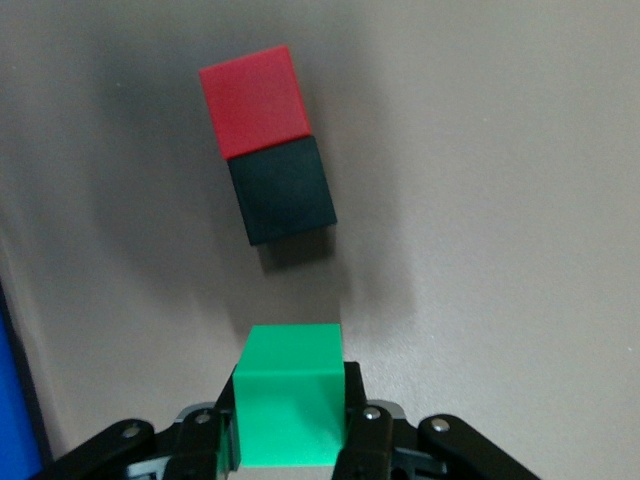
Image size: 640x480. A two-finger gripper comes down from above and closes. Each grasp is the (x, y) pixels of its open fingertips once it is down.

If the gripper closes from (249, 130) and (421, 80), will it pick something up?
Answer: No

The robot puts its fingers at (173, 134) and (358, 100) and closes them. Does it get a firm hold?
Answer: Yes

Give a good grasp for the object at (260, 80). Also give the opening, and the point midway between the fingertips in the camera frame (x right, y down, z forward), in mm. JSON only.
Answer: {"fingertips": [[214, 177], [339, 138]], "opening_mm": 59, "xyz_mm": [-21, -38, 175]}

